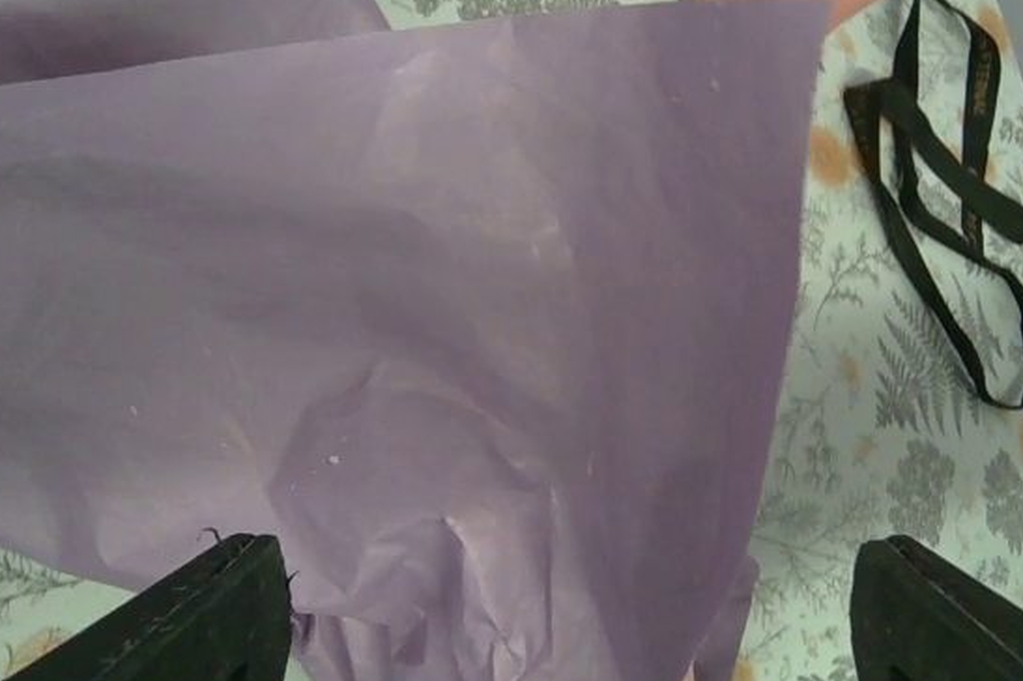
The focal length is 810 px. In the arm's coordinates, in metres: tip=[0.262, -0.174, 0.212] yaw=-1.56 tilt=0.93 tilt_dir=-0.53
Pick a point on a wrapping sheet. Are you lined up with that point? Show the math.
Wrapping sheet: pixel (337, 294)
Where the gripper would land if lowered vertically: (217, 562)
Error right in the picture ~ 0.013 m
Error up in the picture ~ 0.075 m
Picture right, in the arm's axes = (cos(yaw), sin(yaw)) = (cos(-1.56), sin(-1.56)) = (0.011, -1.000)
Picture up, in the arm's axes = (-sin(yaw), cos(yaw)) = (1.000, 0.011)
Move = error right * picture right + error up * picture up = 0.013 * (0.011, -1.000) + 0.075 * (1.000, 0.011) = (0.075, -0.012) m
Target = tip + move = (0.262, -0.174) + (0.075, -0.012) = (0.337, -0.186) m
Distance to move = sqrt(0.075**2 + (-0.012)**2) = 0.076 m
Lined up (within 0.02 m)? 0.076 >= 0.02, so no
